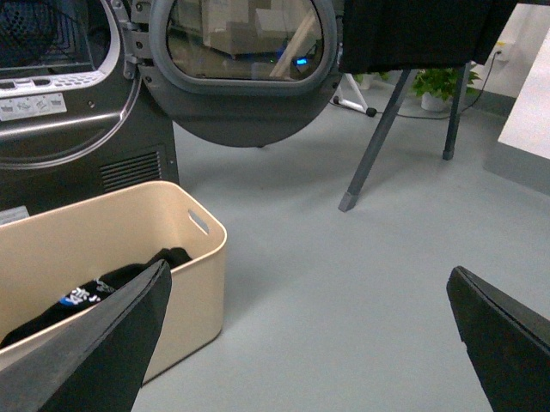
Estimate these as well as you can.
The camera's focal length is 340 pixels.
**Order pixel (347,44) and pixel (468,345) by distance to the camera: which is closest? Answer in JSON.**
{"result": "pixel (468,345)"}

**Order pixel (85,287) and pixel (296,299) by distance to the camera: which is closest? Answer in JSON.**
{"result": "pixel (85,287)"}

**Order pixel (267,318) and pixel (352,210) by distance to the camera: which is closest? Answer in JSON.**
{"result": "pixel (267,318)"}

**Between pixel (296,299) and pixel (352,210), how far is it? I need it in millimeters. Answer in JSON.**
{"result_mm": 464}

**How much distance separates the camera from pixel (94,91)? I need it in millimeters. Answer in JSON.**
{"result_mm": 759}

